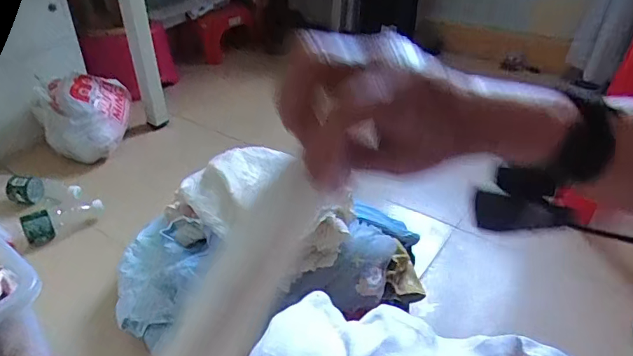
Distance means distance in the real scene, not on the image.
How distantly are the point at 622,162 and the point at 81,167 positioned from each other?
4.239 ft

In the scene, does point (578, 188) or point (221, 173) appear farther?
point (221, 173)

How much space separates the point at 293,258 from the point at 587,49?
1568 millimetres

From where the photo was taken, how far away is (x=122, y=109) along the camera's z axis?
4.188 ft

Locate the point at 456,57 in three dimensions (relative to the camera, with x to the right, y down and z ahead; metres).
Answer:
(0.607, -0.519, 1.991)

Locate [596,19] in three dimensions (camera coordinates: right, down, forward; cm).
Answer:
(96.9, -54.7, 159.5)

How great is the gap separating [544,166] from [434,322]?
0.646 meters

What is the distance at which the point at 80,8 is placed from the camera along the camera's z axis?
5.250ft

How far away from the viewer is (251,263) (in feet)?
2.394

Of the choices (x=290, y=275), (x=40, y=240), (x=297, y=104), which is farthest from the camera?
(x=40, y=240)

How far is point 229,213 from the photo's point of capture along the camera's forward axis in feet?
2.486

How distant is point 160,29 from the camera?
164.0cm

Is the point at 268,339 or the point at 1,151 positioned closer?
the point at 268,339

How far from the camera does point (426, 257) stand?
1115mm

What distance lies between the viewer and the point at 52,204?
3.537ft

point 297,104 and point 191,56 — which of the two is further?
point 191,56

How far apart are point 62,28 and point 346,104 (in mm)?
1313

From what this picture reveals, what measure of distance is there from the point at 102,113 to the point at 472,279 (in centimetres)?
101.4

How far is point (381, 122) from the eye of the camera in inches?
8.31

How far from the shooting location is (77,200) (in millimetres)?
1090

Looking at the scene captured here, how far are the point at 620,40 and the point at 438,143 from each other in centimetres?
193.4

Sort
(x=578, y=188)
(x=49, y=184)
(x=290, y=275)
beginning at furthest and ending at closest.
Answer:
(x=49, y=184) → (x=290, y=275) → (x=578, y=188)

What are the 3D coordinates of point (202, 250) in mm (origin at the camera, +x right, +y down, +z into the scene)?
(-187, 119, 755)
